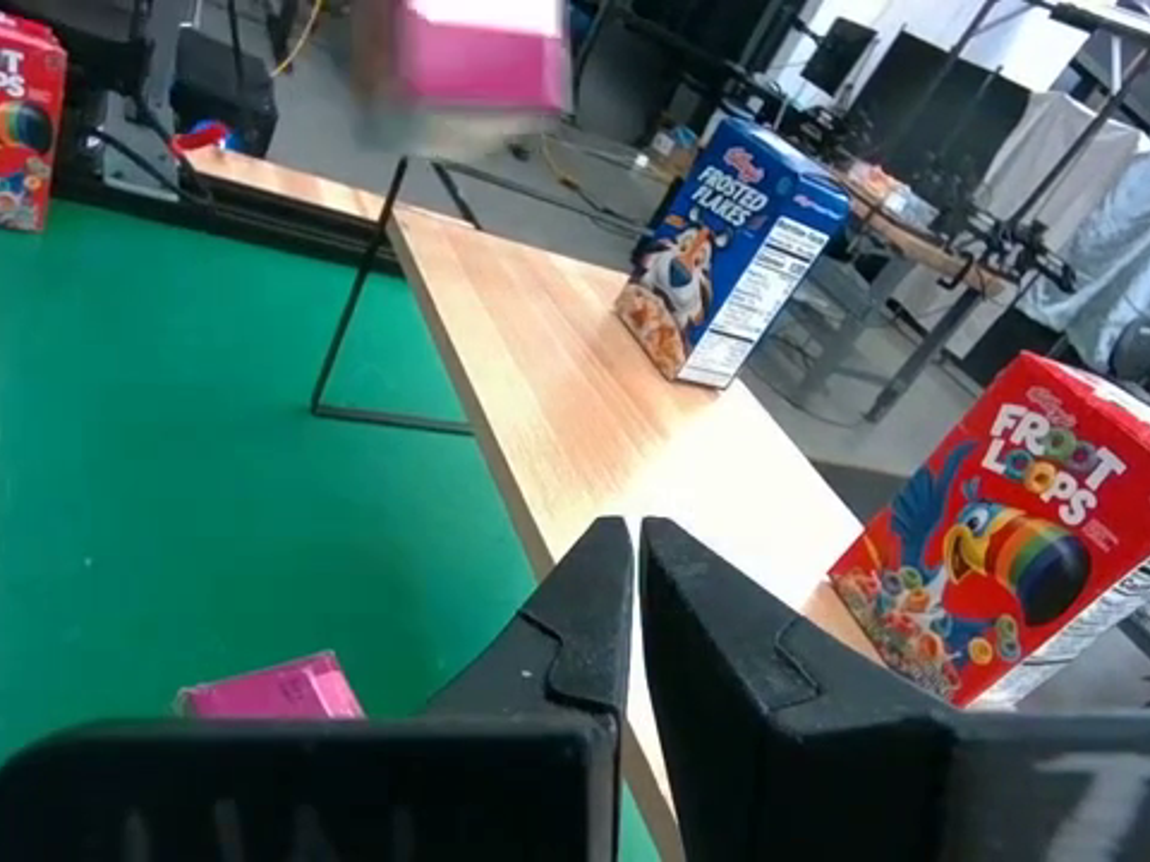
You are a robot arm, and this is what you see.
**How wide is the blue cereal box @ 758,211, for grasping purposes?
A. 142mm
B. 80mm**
B.

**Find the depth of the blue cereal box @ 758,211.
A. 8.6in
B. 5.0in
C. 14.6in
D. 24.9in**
C.

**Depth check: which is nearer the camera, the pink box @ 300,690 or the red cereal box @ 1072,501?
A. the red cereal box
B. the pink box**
B.

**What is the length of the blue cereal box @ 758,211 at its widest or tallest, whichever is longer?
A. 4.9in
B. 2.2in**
A.

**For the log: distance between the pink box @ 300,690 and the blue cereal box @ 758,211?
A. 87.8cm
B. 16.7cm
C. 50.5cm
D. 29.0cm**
D.

